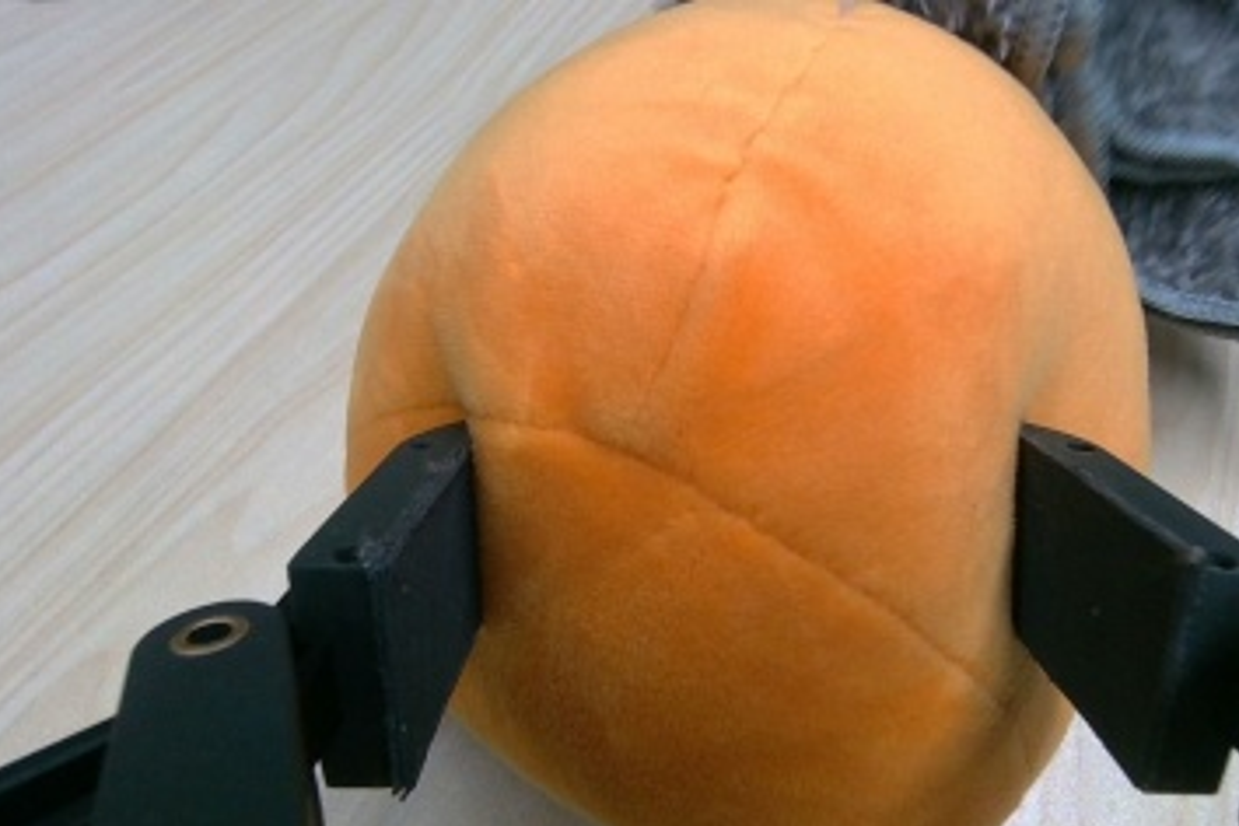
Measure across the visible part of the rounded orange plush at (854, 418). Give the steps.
Physical span ≈ 11.1 cm
Opposite edges: (351, 418), (1146, 418)
Span in pixels = 1146 - 351 = 795 px
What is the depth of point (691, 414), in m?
0.078
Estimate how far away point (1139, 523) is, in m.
0.068
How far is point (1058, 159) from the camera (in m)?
0.094
